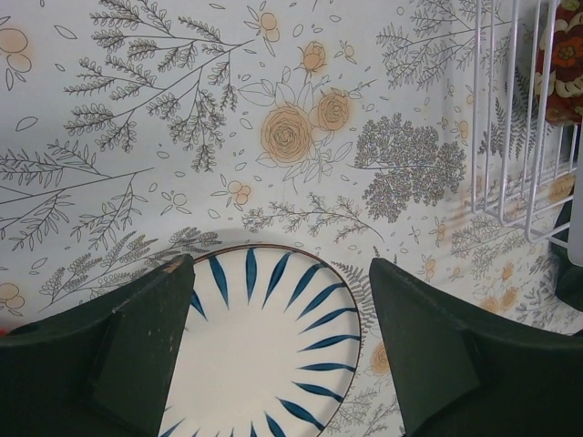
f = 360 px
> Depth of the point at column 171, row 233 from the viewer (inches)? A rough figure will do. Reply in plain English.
Its depth is about 9 inches.
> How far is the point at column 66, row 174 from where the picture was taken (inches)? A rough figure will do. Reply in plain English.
Roughly 8 inches from the viewpoint.
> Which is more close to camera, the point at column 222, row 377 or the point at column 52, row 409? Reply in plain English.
The point at column 52, row 409 is closer.
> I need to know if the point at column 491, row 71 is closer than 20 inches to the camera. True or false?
True
